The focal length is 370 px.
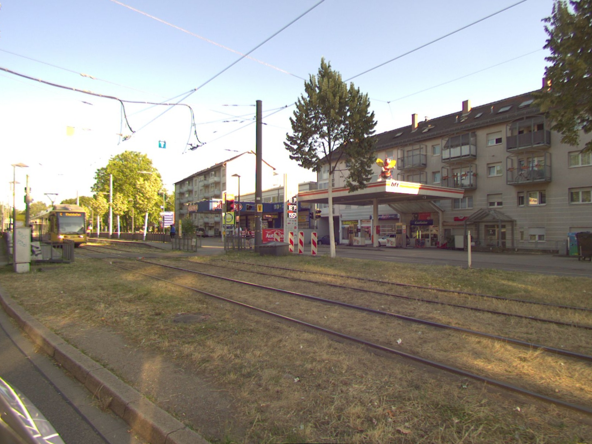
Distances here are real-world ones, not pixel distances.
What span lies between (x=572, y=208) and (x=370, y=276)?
27.3 meters

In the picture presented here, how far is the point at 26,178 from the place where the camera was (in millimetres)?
14580

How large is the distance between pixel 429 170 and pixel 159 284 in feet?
119

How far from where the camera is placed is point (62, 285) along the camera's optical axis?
9.28 metres

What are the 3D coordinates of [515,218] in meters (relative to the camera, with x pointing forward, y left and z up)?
(32.68, -20.06, 0.29)

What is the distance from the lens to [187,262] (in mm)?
16807

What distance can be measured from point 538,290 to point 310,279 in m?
5.66

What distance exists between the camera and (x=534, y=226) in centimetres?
3145

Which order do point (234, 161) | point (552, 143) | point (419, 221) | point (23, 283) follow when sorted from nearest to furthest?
point (23, 283), point (552, 143), point (419, 221), point (234, 161)

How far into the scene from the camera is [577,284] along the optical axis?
838 centimetres

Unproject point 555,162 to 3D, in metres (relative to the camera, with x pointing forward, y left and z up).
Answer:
(30.18, -21.98, 4.85)

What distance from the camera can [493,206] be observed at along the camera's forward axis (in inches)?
1368

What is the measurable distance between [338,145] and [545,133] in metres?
25.2

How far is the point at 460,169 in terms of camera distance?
35933 mm

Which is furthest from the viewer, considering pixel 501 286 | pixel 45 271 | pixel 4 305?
pixel 45 271

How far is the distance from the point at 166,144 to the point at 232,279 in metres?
10.2

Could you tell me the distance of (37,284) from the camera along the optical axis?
30.3 feet

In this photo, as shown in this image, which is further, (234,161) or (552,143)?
(234,161)

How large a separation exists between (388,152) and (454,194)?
13.6 m

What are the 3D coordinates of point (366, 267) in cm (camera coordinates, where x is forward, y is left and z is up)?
(1281, -246, -154)

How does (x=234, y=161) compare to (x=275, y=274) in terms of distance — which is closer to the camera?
(x=275, y=274)

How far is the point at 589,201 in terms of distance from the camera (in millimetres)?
28562

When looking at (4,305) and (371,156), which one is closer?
(4,305)
